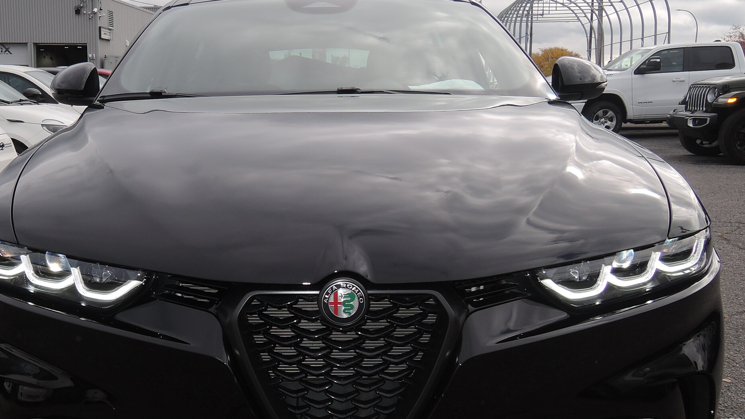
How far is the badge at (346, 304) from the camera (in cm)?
136.3
